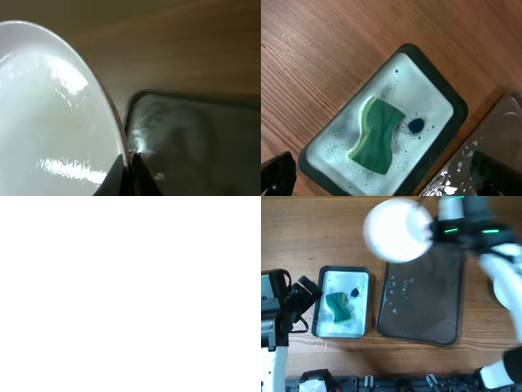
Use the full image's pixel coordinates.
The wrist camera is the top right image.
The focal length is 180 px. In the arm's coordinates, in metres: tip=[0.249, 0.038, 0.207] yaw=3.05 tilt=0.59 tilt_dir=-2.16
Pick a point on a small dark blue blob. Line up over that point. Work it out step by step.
Small dark blue blob: at (415, 126)
Where the gripper would land: (344, 124)
Offset right in the image ~ 0.135 m
Offset up in the image ~ -0.007 m
Image right, in the arm's axes = (cos(yaw), sin(yaw)) = (cos(3.05), sin(3.05)) = (-0.996, 0.091)
Image up, in the arm's axes = (-sin(yaw), cos(yaw)) = (-0.091, -0.996)
Move = offset right * image right + offset up * image up = 0.135 * (-0.996, 0.091) + (-0.007) * (-0.091, -0.996) = (-0.134, 0.019) m
Goal = tip + move = (0.249, 0.038) + (-0.134, 0.019) = (0.115, 0.057) m
Distance to move = sqrt((-0.134)**2 + 0.019**2) = 0.135 m
Lined up already (within 0.02 m)? 0.135 >= 0.02, so no
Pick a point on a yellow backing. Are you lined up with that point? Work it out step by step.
Yellow backing: at (365, 121)
Where the gripper would land: (344, 124)
Offset right in the image ~ 0.033 m
Offset up in the image ~ 0.006 m
Image right, in the arm's axes = (cos(yaw), sin(yaw)) = (cos(3.05), sin(3.05)) = (-0.996, 0.091)
Image up, in the arm's axes = (-sin(yaw), cos(yaw)) = (-0.091, -0.996)
Move = offset right * image right + offset up * image up = 0.033 * (-0.996, 0.091) + 0.006 * (-0.091, -0.996) = (-0.033, -0.003) m
Goal = tip + move = (0.249, 0.038) + (-0.033, -0.003) = (0.216, 0.035) m
Distance to move = sqrt((-0.033)**2 + (-0.003)**2) = 0.033 m
Lined up (within 0.02 m)? 0.033 >= 0.02, so no
